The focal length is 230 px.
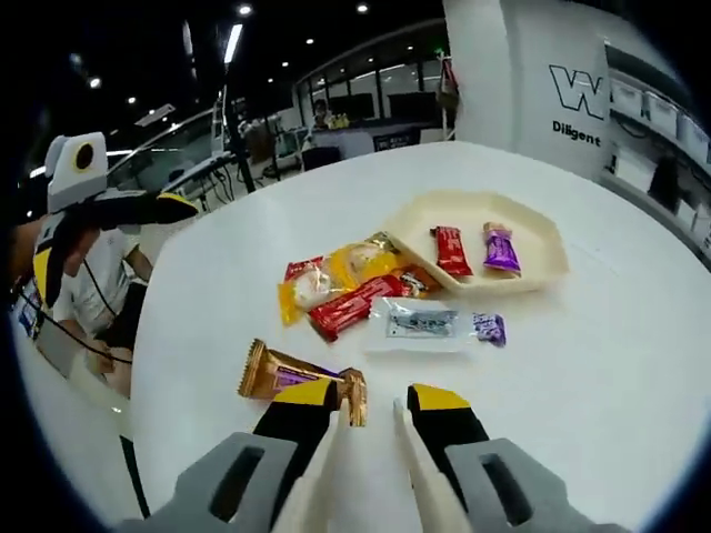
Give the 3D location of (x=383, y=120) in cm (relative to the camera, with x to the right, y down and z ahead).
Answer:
(17.8, -188.7, 236.5)

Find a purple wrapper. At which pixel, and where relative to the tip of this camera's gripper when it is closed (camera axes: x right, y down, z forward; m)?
(499, 248), offset (0.120, -0.085, 0.082)

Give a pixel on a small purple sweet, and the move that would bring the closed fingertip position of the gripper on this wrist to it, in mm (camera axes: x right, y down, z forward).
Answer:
[489, 328], offset (81, -17, 32)

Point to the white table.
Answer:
[622,366]

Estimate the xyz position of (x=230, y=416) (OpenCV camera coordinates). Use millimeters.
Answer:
(-104, 105, 131)

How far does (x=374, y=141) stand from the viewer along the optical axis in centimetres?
191.0

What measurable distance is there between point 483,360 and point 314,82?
6066 mm

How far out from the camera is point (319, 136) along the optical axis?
242.7 centimetres

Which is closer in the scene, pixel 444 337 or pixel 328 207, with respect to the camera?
pixel 444 337

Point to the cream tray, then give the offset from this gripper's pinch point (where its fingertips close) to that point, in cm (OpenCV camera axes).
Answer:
(542, 239), offset (20.6, -10.3, 10.5)

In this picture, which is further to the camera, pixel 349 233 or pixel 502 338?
pixel 349 233

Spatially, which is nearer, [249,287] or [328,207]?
[249,287]

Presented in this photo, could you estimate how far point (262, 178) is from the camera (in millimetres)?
3853

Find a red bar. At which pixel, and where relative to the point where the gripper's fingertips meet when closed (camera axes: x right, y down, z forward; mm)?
(351, 309), offset (-25, -30, 58)

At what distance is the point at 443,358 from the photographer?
157 millimetres

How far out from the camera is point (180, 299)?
0.246m

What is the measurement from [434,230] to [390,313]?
0.135m

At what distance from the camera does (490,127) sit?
1766 millimetres

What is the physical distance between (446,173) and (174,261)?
0.605m

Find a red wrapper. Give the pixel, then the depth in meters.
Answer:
[450, 250], 0.219 meters

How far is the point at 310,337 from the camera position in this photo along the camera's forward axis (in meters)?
0.185

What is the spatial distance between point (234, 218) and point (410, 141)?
2172 mm

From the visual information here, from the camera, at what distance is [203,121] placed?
3211 mm
